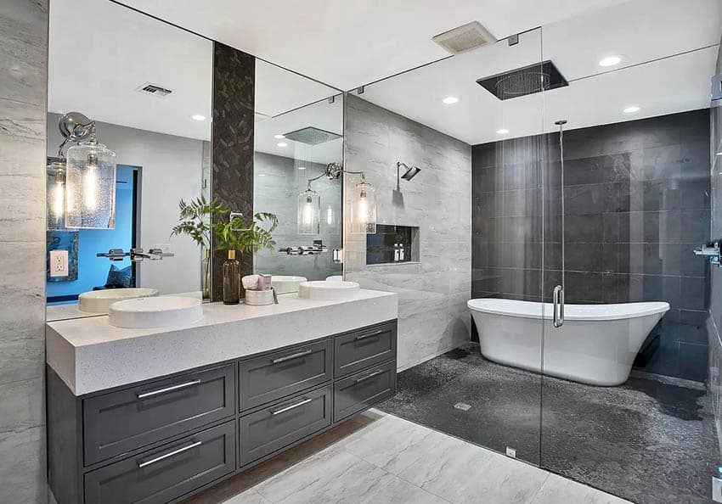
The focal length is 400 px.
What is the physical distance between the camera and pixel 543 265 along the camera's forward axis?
260cm

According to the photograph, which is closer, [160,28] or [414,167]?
[160,28]

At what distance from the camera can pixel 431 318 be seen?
10.8 feet

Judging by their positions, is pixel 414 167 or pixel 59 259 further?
pixel 414 167

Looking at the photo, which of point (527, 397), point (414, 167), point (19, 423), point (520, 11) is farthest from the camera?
point (414, 167)

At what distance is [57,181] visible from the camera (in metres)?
2.02

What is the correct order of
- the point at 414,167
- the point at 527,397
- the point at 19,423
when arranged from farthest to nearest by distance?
the point at 414,167
the point at 527,397
the point at 19,423

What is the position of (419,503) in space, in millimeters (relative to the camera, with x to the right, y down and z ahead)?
(302, 1309, 2096)

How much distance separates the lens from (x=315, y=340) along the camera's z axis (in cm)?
247

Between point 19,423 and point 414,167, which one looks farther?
point 414,167

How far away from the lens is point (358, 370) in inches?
109

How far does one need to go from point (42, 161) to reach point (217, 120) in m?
1.00

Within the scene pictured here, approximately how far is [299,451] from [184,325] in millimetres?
1227

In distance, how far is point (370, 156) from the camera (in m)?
3.53

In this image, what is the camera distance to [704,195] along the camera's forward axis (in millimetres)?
2059

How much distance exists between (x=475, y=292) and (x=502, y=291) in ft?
0.70

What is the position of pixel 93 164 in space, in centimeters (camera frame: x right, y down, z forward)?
(-142, -47, 214)

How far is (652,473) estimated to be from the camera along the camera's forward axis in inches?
84.0

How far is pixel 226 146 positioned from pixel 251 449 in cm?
185

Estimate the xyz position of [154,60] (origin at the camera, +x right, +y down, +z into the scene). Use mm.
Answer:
(-1219, -1129, 2377)

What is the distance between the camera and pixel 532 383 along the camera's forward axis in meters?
2.66

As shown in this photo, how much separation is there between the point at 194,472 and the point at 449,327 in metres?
2.00

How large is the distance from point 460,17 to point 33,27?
2.18m
